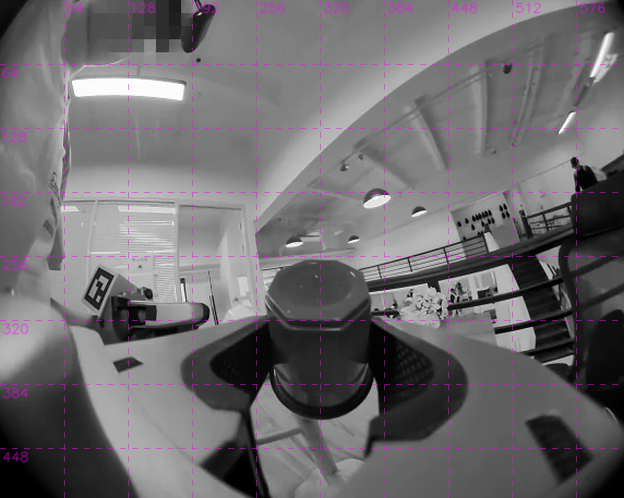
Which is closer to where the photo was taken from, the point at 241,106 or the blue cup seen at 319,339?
the blue cup seen at 319,339
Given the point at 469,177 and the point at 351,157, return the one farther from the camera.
the point at 469,177
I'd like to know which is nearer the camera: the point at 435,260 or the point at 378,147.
the point at 378,147
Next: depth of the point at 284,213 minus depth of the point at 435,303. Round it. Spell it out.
seventeen feet
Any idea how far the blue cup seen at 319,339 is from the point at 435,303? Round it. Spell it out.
two feet
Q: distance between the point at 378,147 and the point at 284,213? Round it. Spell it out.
twelve feet
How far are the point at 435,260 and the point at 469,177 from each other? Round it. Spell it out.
eleven feet
